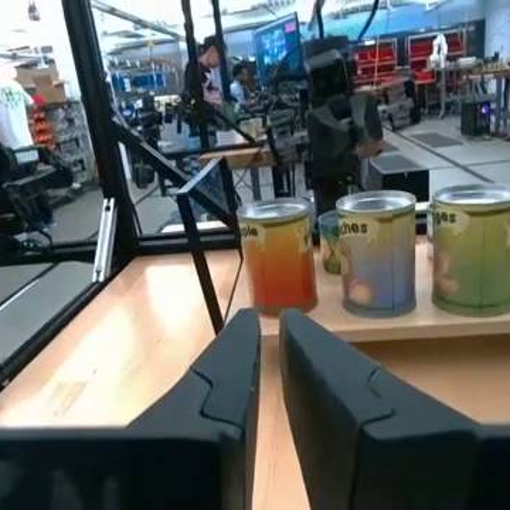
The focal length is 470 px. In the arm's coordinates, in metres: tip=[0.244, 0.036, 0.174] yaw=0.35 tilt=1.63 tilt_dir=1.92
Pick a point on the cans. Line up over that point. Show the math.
Cans: pixel (376, 248)
Spot straight below the gripper: below the picture
Error right in the picture ≈ 0.097 m
Error up in the picture ≈ 0.275 m
Picture right, in the arm's axes = (cos(yaw), sin(yaw)) = (cos(0.35), sin(0.35)) = (0.939, 0.343)
Picture up, in the arm's axes = (-sin(yaw), cos(yaw)) = (-0.343, 0.939)
Move = error right · picture right + error up · picture up = 0.097 · (0.939, 0.343) + 0.275 · (-0.343, 0.939) = (-0.003, 0.291) m
New position = tip + move = (0.244, 0.036) + (-0.003, 0.291) = (0.241, 0.327) m
Length of the move = √((-0.003)² + 0.291²) = 0.291 m
Lined up before the move (within 0.02 m)? 0.291 ≥ 0.02, so no
